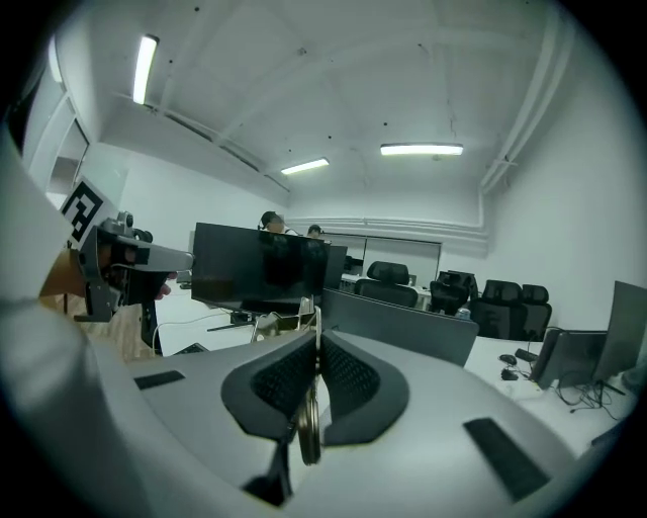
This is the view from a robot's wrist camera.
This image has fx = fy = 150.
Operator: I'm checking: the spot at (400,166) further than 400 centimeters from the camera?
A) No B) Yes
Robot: A)
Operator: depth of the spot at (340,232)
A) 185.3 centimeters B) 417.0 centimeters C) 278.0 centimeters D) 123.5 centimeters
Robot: B)
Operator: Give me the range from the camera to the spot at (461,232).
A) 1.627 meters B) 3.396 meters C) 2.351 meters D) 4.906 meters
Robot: C)
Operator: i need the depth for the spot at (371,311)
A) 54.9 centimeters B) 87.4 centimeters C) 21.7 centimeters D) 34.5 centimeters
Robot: A)
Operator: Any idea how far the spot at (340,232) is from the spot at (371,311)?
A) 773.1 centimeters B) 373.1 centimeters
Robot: B)
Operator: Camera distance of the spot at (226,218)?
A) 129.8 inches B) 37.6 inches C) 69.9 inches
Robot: A)
